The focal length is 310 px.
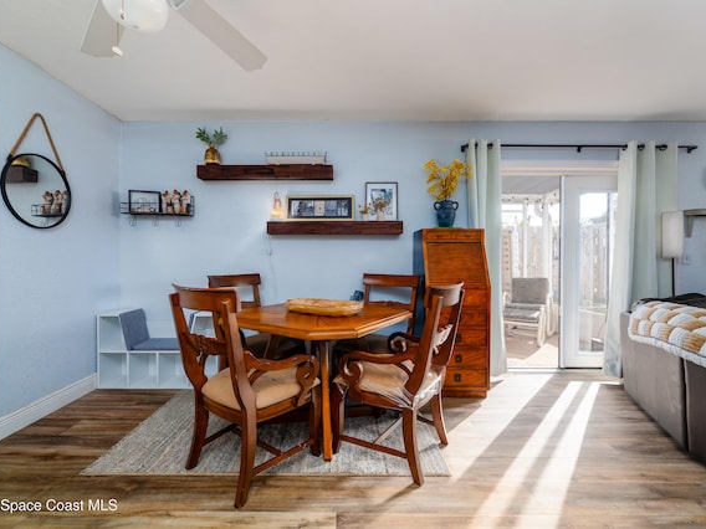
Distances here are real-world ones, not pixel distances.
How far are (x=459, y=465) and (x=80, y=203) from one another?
3405 millimetres

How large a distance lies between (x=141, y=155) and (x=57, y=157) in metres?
0.71

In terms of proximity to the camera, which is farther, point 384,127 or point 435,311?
point 384,127

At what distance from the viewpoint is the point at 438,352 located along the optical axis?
1858mm

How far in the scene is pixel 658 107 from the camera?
2775 mm

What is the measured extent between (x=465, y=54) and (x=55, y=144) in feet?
10.00

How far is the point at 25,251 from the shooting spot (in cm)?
214

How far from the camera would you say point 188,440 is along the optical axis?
6.50 ft

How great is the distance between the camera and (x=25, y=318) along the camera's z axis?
7.02ft

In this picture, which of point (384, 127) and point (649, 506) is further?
point (384, 127)

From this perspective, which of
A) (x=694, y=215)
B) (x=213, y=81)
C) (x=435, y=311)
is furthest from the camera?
(x=694, y=215)

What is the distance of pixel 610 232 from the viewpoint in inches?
126

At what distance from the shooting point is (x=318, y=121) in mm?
3033

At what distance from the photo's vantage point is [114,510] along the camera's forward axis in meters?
1.44

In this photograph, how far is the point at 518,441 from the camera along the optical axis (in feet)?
6.64

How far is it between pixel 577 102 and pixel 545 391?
2.49 m

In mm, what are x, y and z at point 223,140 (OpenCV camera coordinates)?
(-1240, -1181, 2977)

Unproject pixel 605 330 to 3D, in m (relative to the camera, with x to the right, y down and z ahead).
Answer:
(2.44, 0.64, 3.06)

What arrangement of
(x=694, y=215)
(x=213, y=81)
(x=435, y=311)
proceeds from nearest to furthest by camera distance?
(x=435, y=311) < (x=213, y=81) < (x=694, y=215)

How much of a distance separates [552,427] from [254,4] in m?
3.18

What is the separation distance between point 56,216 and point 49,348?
989mm

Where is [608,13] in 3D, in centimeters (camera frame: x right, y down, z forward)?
(138, -136, 171)
